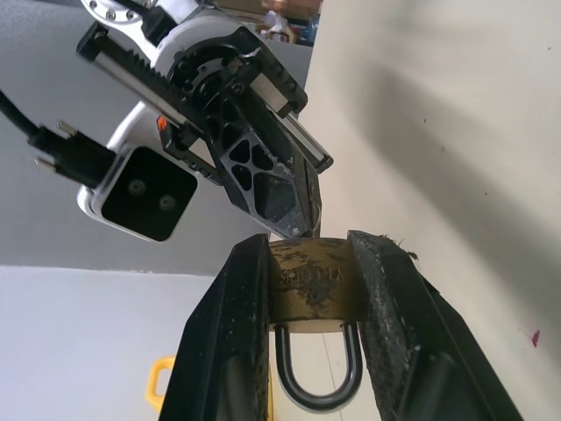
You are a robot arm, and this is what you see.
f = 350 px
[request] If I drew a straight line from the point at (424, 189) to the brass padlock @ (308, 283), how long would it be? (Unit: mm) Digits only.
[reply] 172
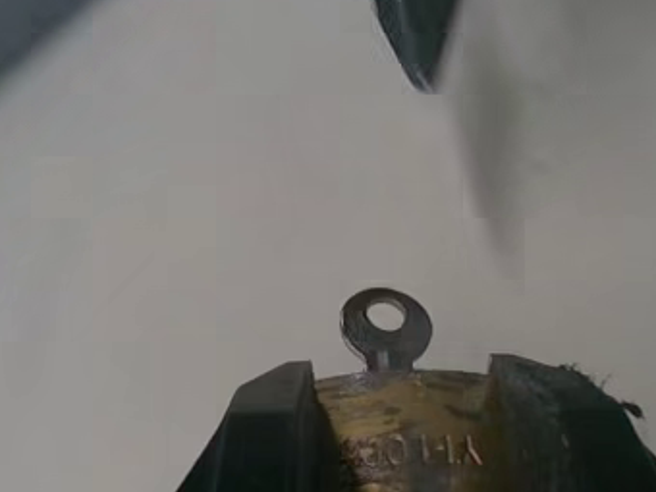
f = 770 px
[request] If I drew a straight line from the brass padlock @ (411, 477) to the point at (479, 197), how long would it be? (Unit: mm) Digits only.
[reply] 118
